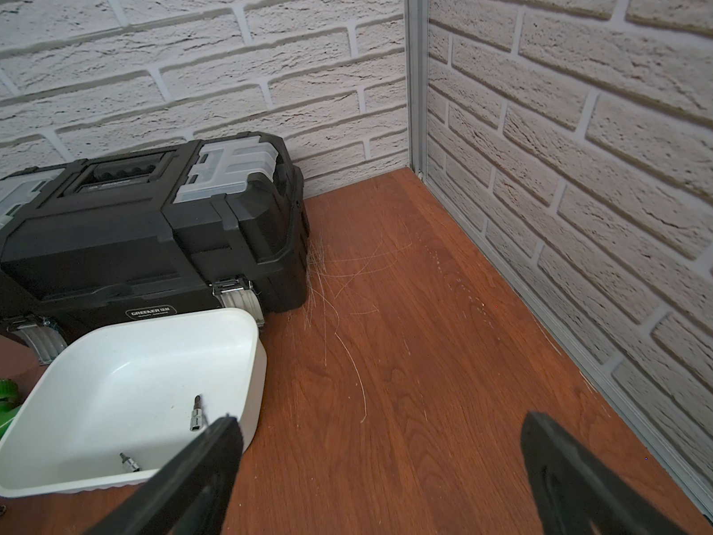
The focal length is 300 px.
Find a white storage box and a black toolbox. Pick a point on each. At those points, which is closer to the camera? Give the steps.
White storage box: at (108, 404), depth ≈ 36.7 cm
Black toolbox: at (164, 231), depth ≈ 31.6 cm
Comparison: 31.6 < 36.7
Closer to the camera: black toolbox
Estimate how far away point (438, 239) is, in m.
0.50
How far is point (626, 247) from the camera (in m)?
0.30
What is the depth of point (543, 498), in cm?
8.2
